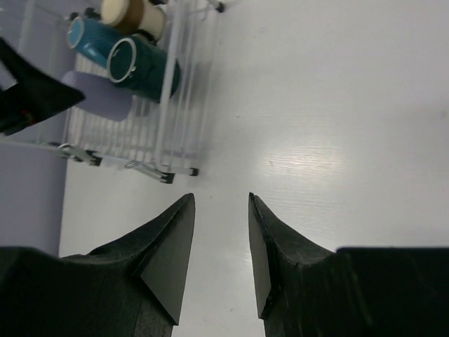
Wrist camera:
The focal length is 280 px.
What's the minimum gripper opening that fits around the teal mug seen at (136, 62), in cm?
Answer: 9.4 cm
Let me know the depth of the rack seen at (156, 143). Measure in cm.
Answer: 41.4 cm
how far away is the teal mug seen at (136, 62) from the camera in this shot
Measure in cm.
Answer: 39.7 cm
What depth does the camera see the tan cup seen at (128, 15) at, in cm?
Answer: 44.3 cm
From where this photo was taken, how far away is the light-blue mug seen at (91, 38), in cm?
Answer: 46.4 cm
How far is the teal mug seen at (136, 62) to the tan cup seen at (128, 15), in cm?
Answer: 10.9 cm
